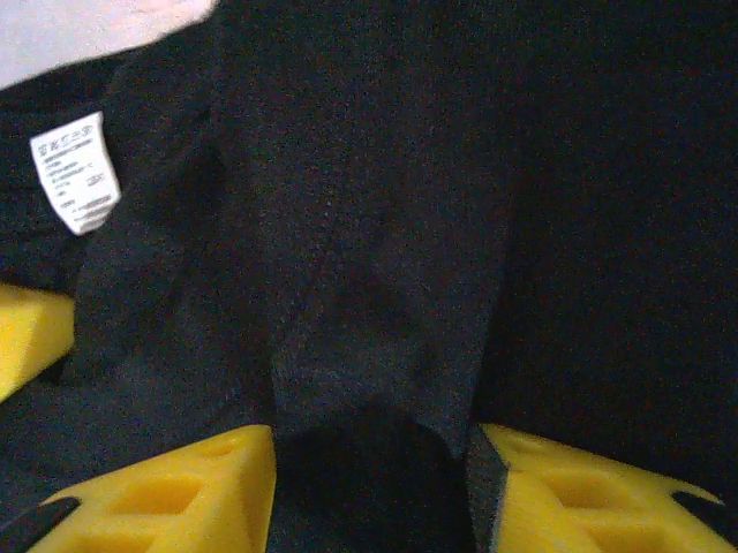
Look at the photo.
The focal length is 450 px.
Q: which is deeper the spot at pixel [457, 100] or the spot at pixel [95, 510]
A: the spot at pixel [457, 100]
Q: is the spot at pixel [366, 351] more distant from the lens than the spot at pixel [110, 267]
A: no
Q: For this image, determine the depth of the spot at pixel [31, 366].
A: 13.5 centimeters
